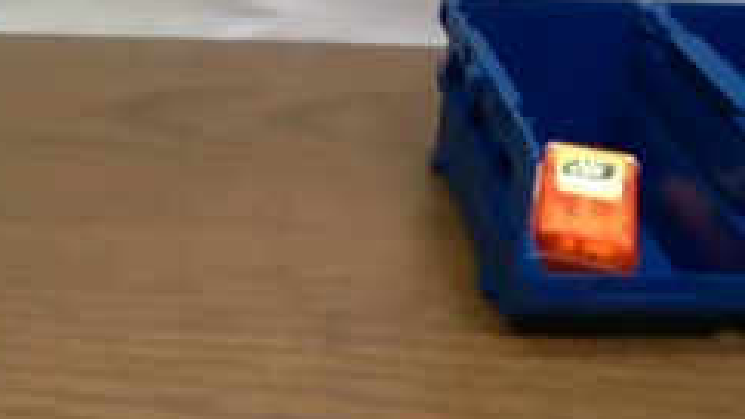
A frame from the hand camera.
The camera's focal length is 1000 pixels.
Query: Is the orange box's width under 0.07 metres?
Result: yes
